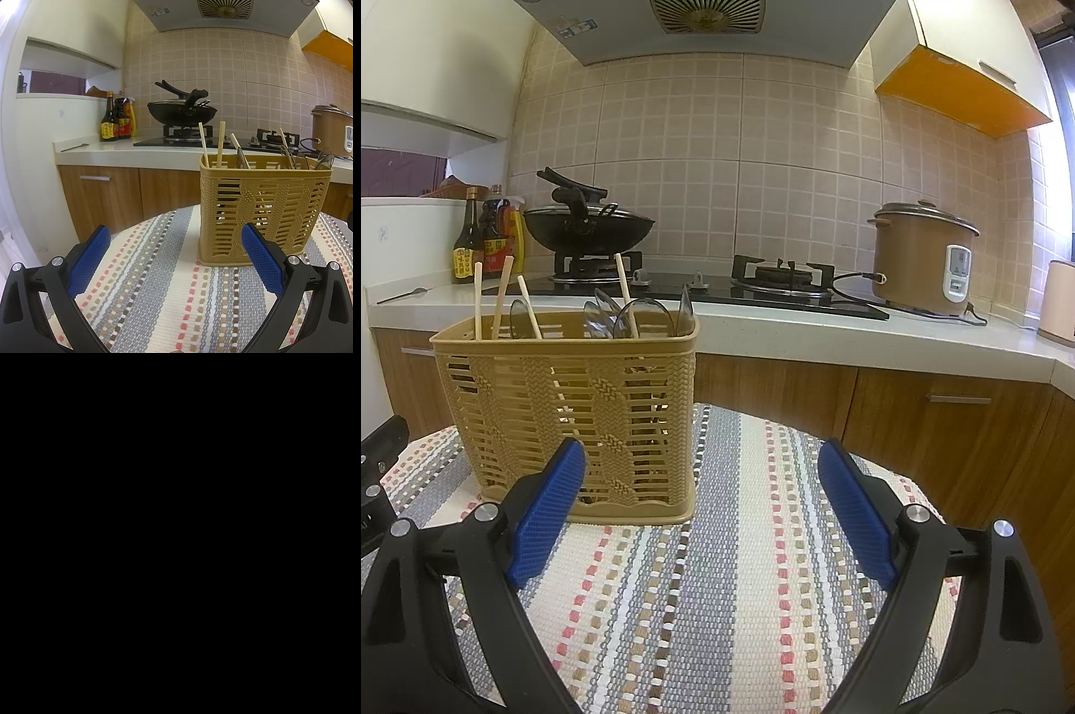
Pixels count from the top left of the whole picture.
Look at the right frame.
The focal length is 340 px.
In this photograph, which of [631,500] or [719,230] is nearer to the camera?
[631,500]

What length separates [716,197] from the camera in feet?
3.021

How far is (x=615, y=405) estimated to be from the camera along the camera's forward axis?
19.3cm

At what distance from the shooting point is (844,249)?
94.3cm

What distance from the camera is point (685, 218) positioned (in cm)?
94.4

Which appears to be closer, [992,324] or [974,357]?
[974,357]

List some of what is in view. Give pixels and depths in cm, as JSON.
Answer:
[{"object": "basket", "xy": [573, 418], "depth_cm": 19.3}, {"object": "stove", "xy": [706, 289], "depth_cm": 54.6}]

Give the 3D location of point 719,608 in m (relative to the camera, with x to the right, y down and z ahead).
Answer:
(0.003, 0.153, 0.165)

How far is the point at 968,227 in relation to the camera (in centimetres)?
55.6

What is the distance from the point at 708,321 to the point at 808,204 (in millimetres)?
695

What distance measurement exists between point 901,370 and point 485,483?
515mm

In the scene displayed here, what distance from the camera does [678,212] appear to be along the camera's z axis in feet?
3.077

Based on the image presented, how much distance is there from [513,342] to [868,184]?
1.055 m

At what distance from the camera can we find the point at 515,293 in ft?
1.735

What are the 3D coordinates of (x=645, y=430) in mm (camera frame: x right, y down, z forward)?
(-45, 46, 204)

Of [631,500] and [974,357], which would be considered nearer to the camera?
[631,500]

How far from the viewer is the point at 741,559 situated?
204mm

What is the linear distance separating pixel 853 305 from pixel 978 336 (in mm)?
253
